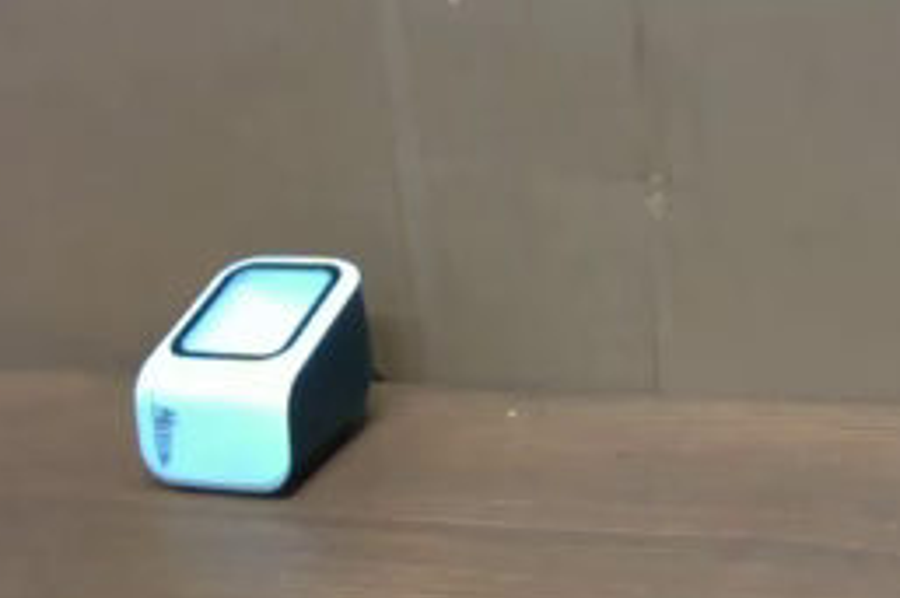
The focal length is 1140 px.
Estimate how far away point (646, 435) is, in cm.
60.8
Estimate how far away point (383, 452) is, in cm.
61.2
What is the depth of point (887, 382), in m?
0.619
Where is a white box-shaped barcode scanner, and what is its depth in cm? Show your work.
Location: (253, 382)
Edge pixels: (138, 374), (372, 374)
Size in the image = 372 - 138 = 234 px
True size ≈ 12.1 cm
Depth = focal length × true size / size in the image = 1140 × 12.1 / 234 = 58.9 cm
